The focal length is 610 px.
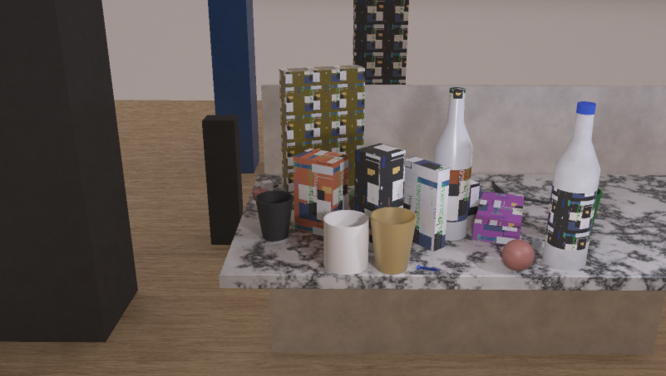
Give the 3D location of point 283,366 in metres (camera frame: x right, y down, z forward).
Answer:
(-0.159, 0.580, 1.979)

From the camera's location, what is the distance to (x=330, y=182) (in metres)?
1.20

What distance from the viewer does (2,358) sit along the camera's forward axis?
2.02m

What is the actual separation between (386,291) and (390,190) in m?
0.89

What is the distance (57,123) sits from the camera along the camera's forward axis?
6.015 feet

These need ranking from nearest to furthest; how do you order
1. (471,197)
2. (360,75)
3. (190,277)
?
(471,197) → (360,75) → (190,277)

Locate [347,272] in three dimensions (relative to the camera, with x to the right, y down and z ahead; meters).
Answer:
(0.025, 0.152, 1.091)

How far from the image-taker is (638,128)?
1.77m

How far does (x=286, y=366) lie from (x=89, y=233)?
2.510ft

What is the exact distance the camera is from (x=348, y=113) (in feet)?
4.79

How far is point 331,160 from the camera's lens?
3.917ft

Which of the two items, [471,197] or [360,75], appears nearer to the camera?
[471,197]

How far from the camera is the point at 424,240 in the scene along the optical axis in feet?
3.91

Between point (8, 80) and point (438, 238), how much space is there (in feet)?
4.50

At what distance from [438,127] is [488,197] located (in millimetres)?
478

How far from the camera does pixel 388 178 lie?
1.14 meters

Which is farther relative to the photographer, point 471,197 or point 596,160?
point 471,197

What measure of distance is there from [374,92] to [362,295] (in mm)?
662

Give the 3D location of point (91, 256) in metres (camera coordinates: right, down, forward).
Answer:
(-0.787, 0.224, 1.988)

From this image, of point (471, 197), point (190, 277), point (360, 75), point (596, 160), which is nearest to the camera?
point (596, 160)

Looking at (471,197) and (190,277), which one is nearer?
(471,197)

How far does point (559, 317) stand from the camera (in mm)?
1992

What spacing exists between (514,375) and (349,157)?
962mm
